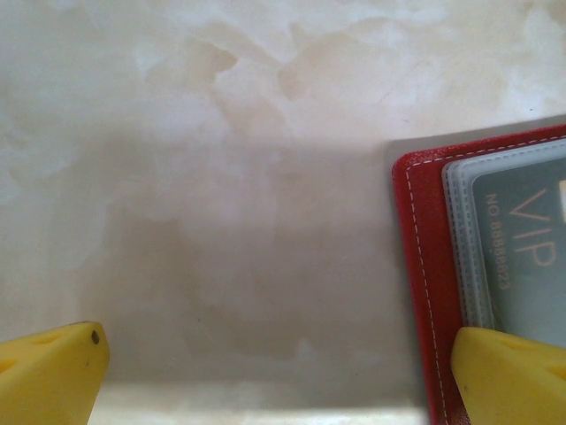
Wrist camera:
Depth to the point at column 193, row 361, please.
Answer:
10.0 cm.
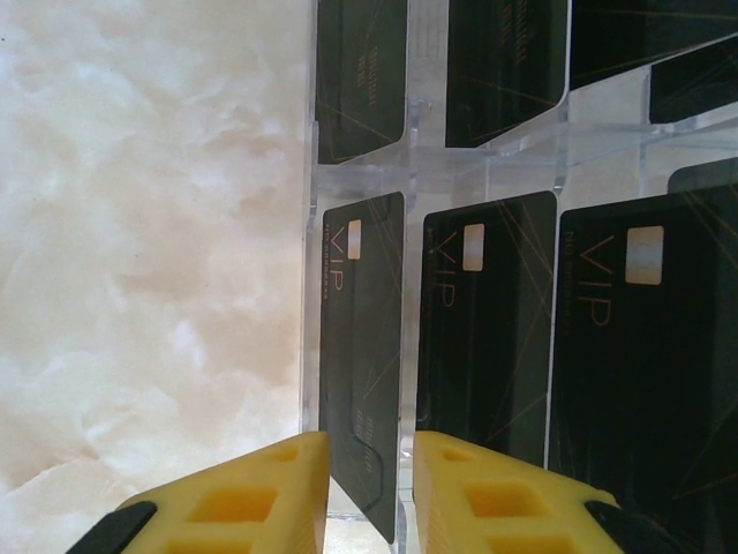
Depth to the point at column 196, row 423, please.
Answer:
15.7 cm.
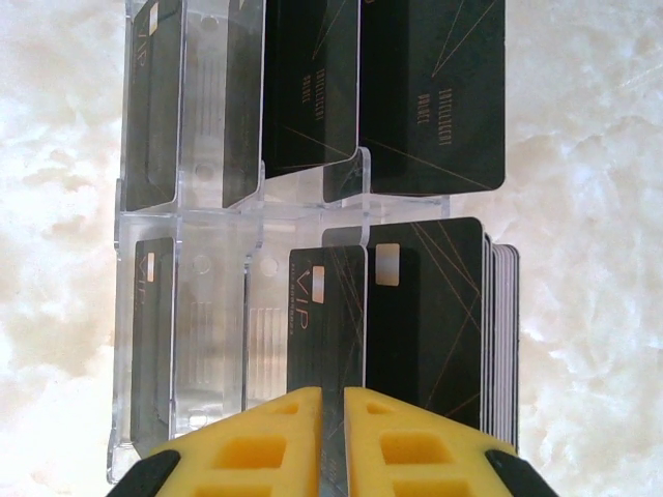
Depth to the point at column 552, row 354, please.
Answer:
22.9 cm.
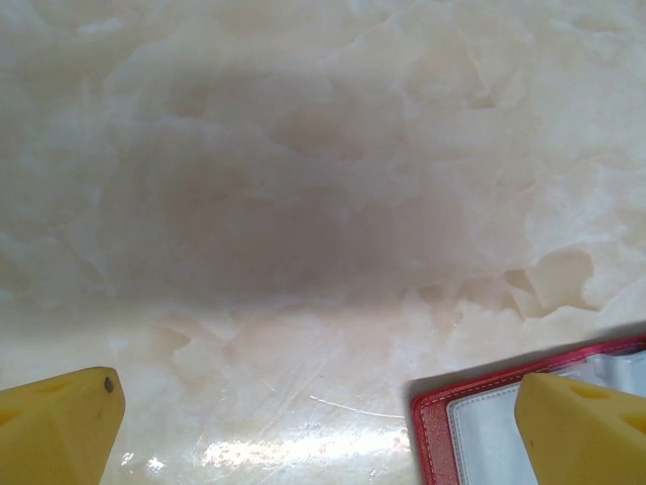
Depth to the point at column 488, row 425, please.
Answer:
15.6 cm.
